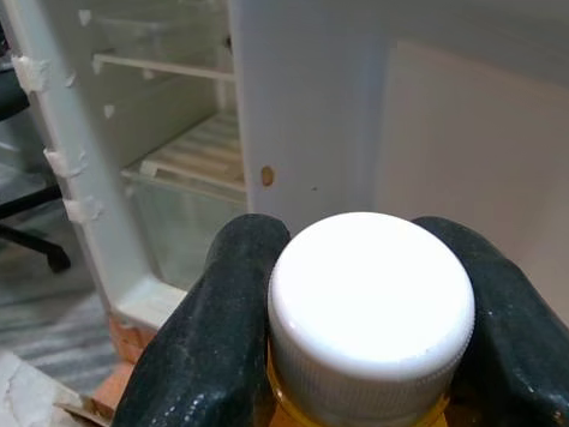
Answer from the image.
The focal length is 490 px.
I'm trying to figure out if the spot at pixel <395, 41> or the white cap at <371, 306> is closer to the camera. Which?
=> the white cap at <371, 306>
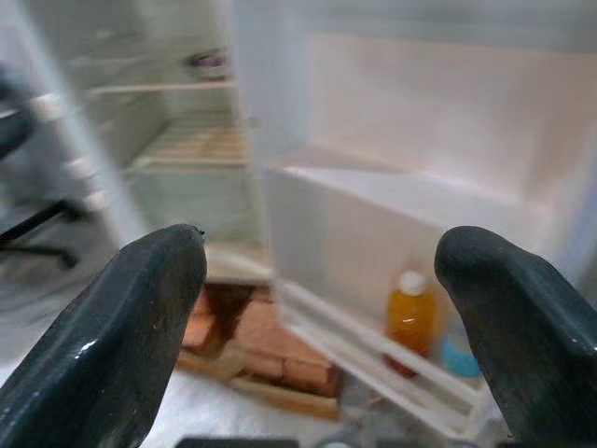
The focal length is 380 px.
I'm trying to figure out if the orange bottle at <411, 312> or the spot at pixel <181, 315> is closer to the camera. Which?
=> the spot at pixel <181, 315>
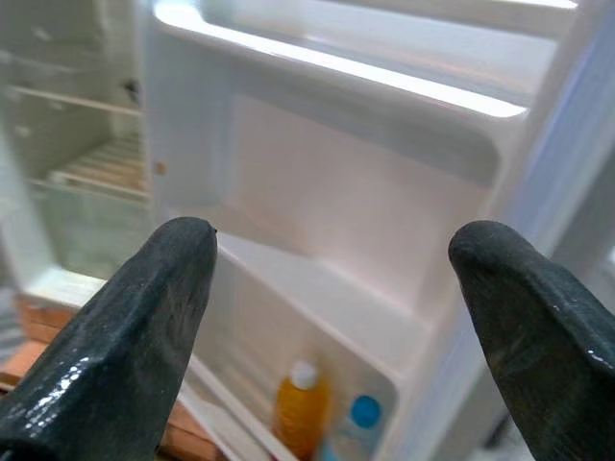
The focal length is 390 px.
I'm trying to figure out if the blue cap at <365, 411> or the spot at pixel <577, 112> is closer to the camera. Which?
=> the spot at pixel <577, 112>
